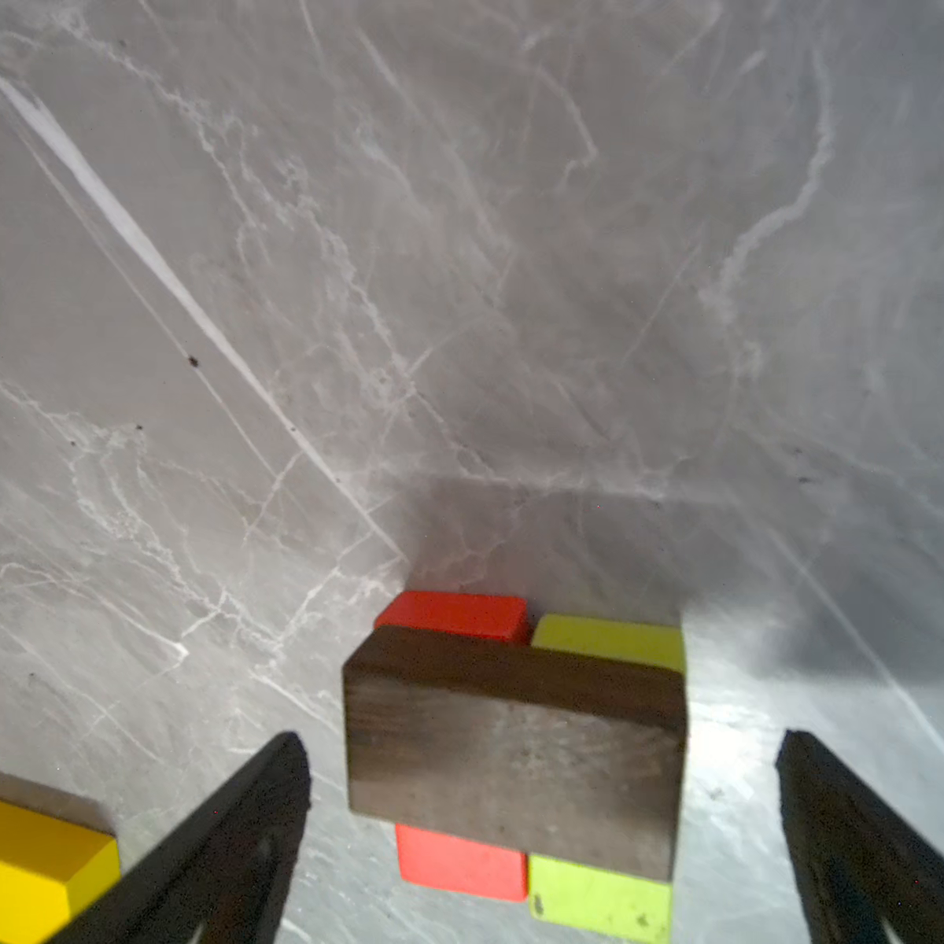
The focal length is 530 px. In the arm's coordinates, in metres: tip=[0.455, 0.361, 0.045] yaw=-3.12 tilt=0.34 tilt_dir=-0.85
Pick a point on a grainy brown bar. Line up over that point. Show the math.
Grainy brown bar: at (514, 761)
Spot straight below the gripper: (536, 760)
Gap right in the image ≈ -0.002 m
Gap up in the image ≈ 0.004 m
Image right, in the arm's axes = (cos(yaw), sin(yaw)) = (cos(-3.12), sin(-3.12)) = (-1.000, -0.022)
Image up, in the arm's axes = (-sin(yaw), cos(yaw)) = (0.022, -1.000)
Move = gap right × image right + gap up × image up = -0.002 × (-1.000, -0.022) + 0.004 × (0.022, -1.000) = (0.002, -0.004) m
New position = tip + move = (0.455, 0.361) + (0.002, -0.004) = (0.457, 0.357) m
Distance to move = √(0.002² + (-0.004)²) = 0.004 m
Lined up before moving (within 0.02 m)? 0.004 < 0.02, so yes
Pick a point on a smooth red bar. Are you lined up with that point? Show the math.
Smooth red bar: at (455, 615)
Spot straight below the gripper: (536, 760)
Gap right in the image ≈ -0.021 m
Gap up in the image ≈ 0.016 m
Image right, in the arm's axes = (cos(yaw), sin(yaw)) = (cos(-3.12), sin(-3.12)) = (-1.000, -0.022)
Image up, in the arm's axes = (-sin(yaw), cos(yaw)) = (0.022, -1.000)
Move = gap right × image right + gap up × image up = -0.021 × (-1.000, -0.022) + 0.016 × (0.022, -1.000) = (0.021, -0.016) m
New position = tip + move = (0.455, 0.361) + (0.021, -0.016) = (0.476, 0.345) m
Distance to move = √(0.021² + (-0.016)²) = 0.026 m
Lined up (within 0.02 m)? 0.026 ≥ 0.02, so no
